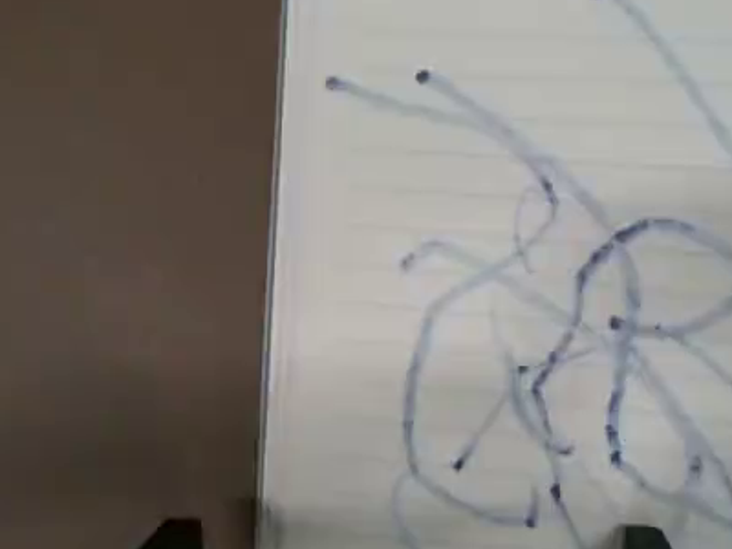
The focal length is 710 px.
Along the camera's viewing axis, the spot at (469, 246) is 14.2 cm out.
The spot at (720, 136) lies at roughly 12.8 cm from the camera.
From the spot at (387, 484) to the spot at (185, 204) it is 7.5 cm.
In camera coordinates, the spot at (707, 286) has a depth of 12.9 cm.
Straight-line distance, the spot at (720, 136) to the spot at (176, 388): 12.6 cm.
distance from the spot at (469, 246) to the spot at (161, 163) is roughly 7.1 cm
